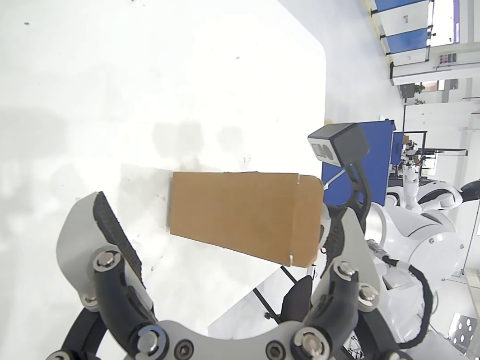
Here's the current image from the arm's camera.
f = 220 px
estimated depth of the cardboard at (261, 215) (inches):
7.7
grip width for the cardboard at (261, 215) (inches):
3.0
